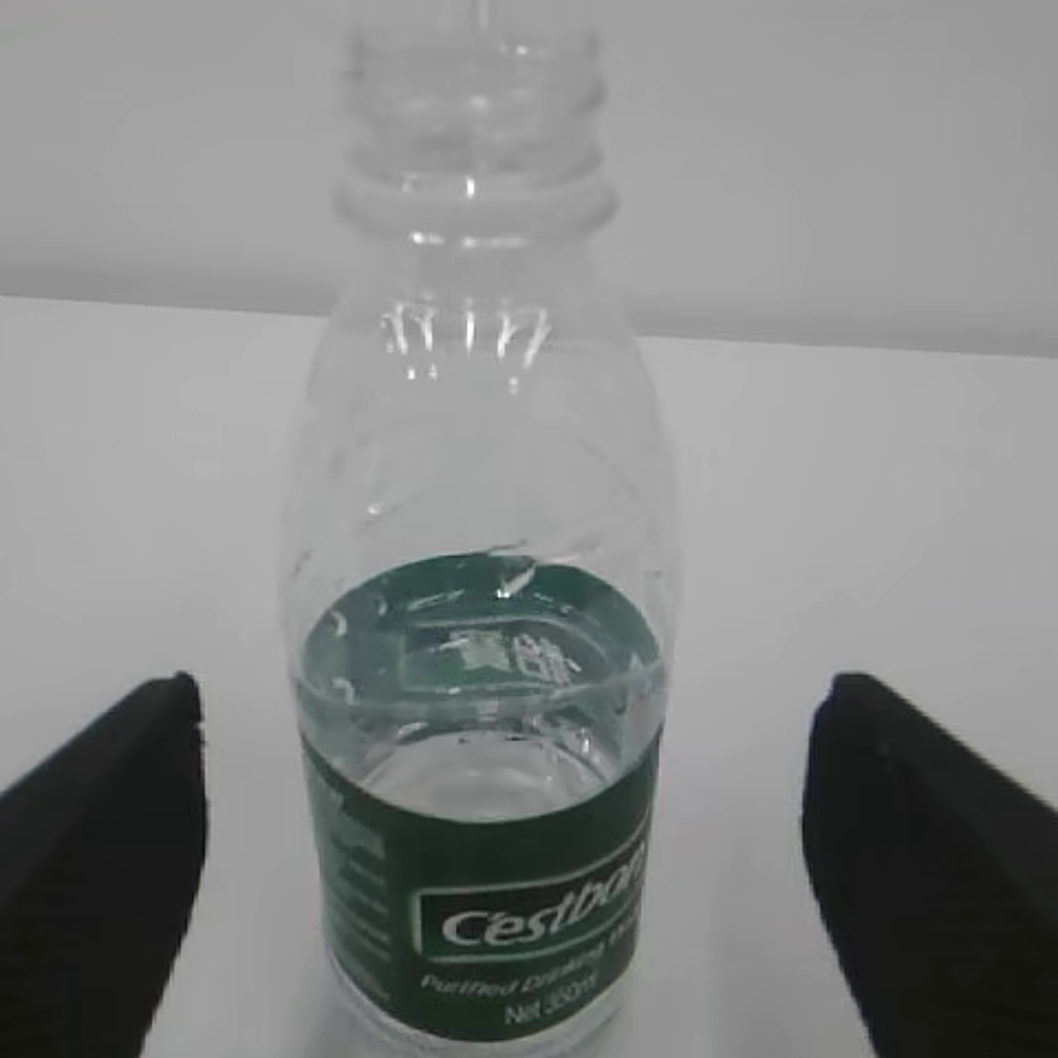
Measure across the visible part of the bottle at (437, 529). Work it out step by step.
Actual size ≈ 12.3 cm
Edge pixels: (285, 529), (673, 529)
Apparent size = 673 - 285 = 388 px
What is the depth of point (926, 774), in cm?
9.4
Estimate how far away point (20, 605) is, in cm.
31.7
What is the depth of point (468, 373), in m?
0.426
